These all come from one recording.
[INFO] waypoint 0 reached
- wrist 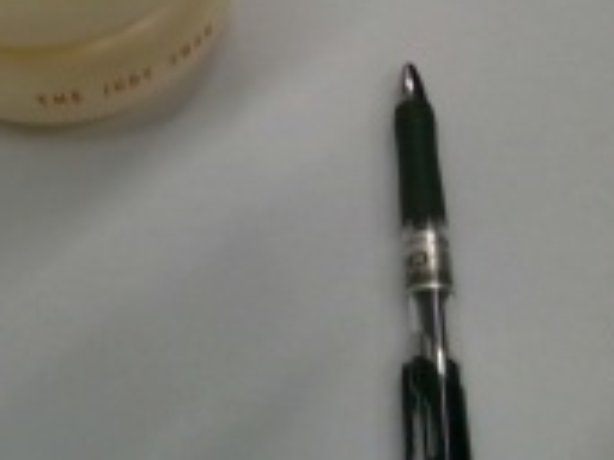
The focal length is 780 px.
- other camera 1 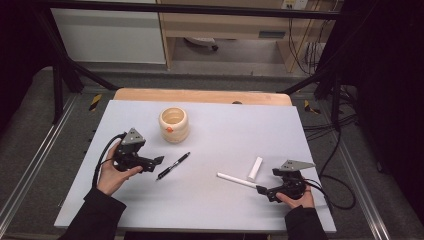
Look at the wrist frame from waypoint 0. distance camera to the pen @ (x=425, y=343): 19.3 centimeters
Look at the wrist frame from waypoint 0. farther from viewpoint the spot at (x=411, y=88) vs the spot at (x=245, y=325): the spot at (x=411, y=88)
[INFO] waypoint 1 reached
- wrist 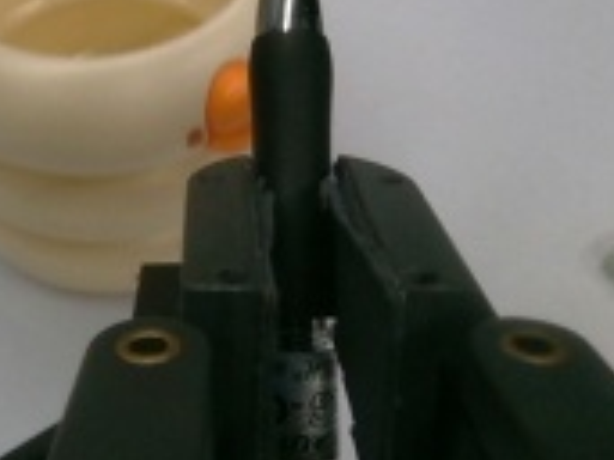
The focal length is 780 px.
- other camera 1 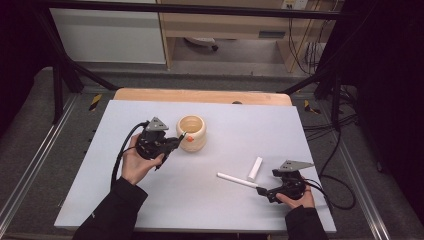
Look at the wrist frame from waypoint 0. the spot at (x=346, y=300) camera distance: 20.3 centimeters
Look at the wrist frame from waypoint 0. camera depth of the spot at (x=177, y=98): 22.7 centimeters
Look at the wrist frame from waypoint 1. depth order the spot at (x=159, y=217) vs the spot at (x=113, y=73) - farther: the spot at (x=159, y=217)
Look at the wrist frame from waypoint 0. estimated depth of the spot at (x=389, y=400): 19.2 centimeters
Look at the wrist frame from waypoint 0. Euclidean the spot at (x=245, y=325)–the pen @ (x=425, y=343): 4.4 centimeters
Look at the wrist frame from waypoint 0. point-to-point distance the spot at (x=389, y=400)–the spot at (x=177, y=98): 10.4 centimeters
